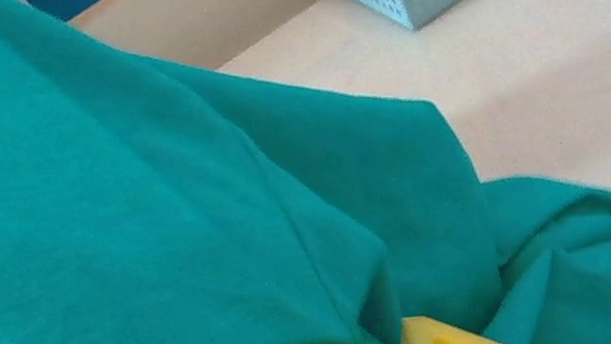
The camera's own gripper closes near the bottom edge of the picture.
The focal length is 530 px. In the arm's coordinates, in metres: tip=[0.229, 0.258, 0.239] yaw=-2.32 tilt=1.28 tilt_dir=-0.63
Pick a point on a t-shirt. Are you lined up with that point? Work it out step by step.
T-shirt: at (169, 219)
Where the gripper would land if lowered straight down: (362, 340)
Offset right in the image ≈ -0.010 m
Offset up in the image ≈ -0.001 m
Image right, in the arm's axes = (cos(yaw), sin(yaw)) = (cos(-2.32), sin(-2.32)) = (-0.681, -0.732)
Image up, in the arm's axes = (-sin(yaw), cos(yaw)) = (0.732, -0.681)
Move = offset right * image right + offset up * image up = -0.010 * (-0.681, -0.732) + (-0.001) * (0.732, -0.681) = (0.006, 0.008) m
Goal = tip + move = (0.229, 0.258) + (0.006, 0.008) = (0.235, 0.266) m
Distance to move = sqrt(0.006^2 + 0.008^2) = 0.010 m
Lined up (within 0.02 m)? 0.010 < 0.02, so yes
